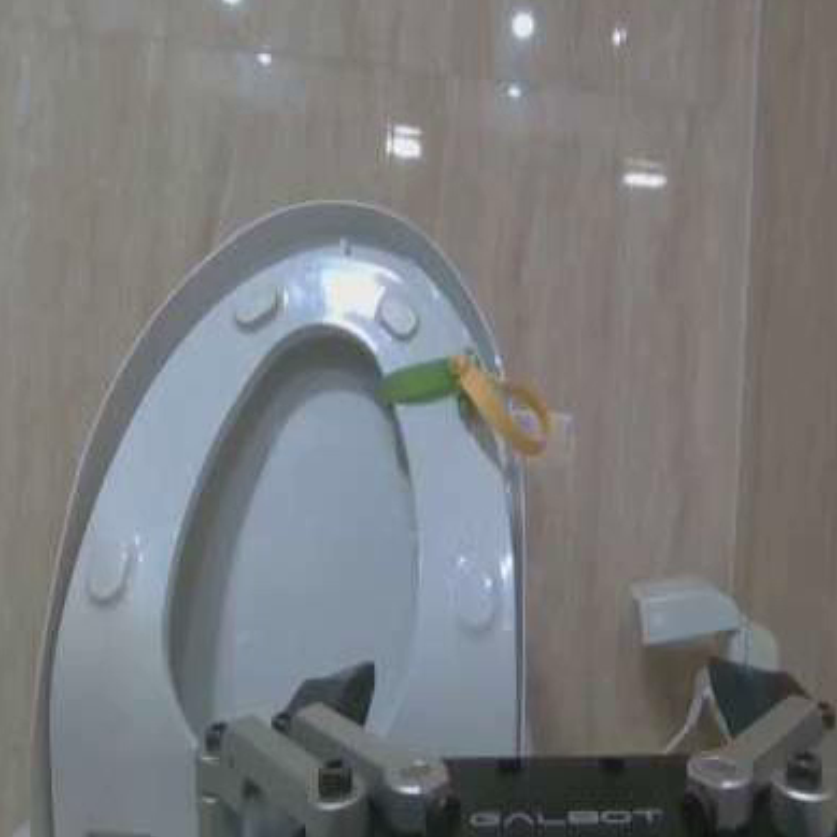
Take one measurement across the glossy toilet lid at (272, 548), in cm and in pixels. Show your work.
Physical size ≈ 38.2 cm
Edges: (61, 548), (519, 548)
Size in the image = 519 - 61 = 458 px
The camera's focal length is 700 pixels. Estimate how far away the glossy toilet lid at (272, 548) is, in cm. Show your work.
Depth = focal length · physical size / size in the image = 700 · 38.2 / 458 = 58.4 cm
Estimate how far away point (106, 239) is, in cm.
89.7
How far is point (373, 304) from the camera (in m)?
0.630
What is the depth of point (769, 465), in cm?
86.8
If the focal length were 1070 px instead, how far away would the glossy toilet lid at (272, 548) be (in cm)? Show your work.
Depth = focal length · physical size / size in the image = 1070 · 38.2 / 458 = 89.2 cm
